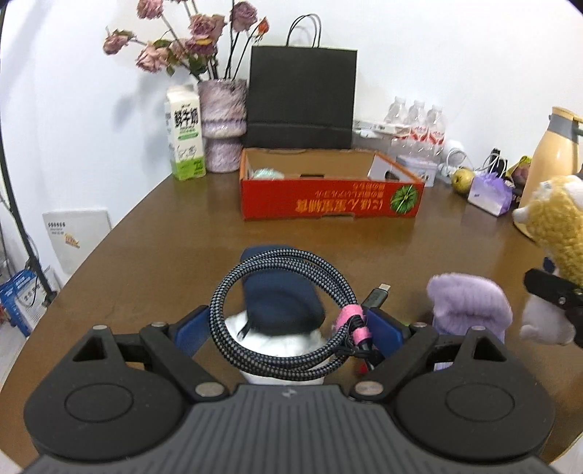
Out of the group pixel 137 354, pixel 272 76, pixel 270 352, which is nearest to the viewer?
pixel 137 354

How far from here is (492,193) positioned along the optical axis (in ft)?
1.696

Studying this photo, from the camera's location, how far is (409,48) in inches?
22.47

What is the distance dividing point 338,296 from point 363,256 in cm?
22.3

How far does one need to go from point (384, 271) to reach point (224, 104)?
1.675ft

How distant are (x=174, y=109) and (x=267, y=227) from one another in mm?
375

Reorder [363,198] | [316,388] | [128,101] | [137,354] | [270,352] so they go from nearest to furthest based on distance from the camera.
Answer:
[316,388] < [137,354] < [270,352] < [363,198] < [128,101]

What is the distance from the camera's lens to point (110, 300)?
0.270 meters

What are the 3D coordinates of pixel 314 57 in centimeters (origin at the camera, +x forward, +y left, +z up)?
(52.0, -5.6, 43.0)

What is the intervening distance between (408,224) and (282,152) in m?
0.326

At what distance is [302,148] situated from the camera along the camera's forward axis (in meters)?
0.635

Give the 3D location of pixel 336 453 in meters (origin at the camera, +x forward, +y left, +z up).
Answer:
(0.039, -0.009, -0.039)

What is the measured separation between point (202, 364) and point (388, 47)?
825mm

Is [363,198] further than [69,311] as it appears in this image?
Yes

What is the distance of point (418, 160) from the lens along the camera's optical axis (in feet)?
2.118

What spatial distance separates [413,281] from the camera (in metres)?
0.320

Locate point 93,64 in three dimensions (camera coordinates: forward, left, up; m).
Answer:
(0.561, 0.641, 0.582)

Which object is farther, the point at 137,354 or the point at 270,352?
the point at 270,352

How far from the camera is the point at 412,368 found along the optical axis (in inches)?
2.67

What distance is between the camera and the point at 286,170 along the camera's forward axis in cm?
63.1

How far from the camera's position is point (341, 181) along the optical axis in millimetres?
422

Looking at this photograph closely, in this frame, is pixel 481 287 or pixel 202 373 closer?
pixel 202 373

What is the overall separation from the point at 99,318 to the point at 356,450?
311mm
